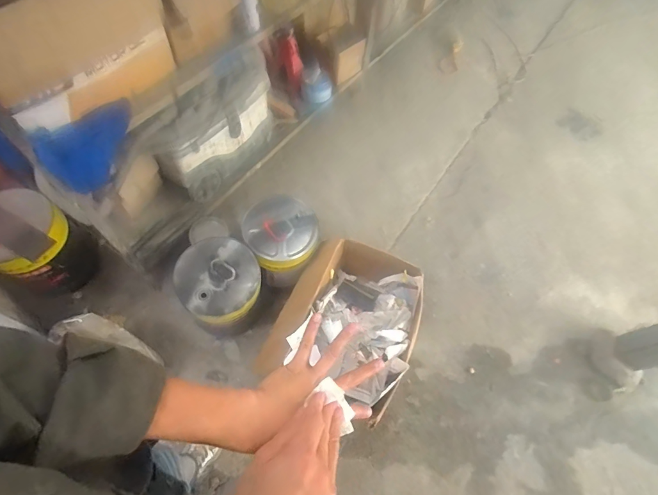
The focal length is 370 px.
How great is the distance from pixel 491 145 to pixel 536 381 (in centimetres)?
128.5

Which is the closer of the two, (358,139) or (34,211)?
(34,211)

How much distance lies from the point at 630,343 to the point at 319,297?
3.828 ft

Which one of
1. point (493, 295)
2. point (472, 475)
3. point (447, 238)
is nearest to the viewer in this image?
point (472, 475)

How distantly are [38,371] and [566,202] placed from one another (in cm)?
218.7

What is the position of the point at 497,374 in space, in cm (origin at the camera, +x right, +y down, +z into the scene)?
(63.3, 47.6, 137.7)

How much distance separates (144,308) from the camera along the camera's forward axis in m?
1.47

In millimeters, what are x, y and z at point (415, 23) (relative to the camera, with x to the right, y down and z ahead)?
(531, -1369, 2236)

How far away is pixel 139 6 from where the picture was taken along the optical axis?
84.5cm

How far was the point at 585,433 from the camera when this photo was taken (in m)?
1.32

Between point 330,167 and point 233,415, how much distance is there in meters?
1.55

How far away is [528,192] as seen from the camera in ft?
6.17

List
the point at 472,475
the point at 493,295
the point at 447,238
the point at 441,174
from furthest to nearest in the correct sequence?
the point at 441,174
the point at 447,238
the point at 493,295
the point at 472,475

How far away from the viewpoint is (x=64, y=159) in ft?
2.90

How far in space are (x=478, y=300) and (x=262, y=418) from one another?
4.446ft

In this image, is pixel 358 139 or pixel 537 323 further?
pixel 358 139

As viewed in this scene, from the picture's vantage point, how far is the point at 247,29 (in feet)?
3.67

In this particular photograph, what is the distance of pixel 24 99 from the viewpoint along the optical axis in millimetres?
771

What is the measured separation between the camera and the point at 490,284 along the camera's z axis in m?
1.55

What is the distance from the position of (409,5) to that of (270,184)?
1333 millimetres

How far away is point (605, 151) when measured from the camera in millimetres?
2142

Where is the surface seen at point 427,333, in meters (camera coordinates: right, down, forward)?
(0.391, 0.340, 1.444)
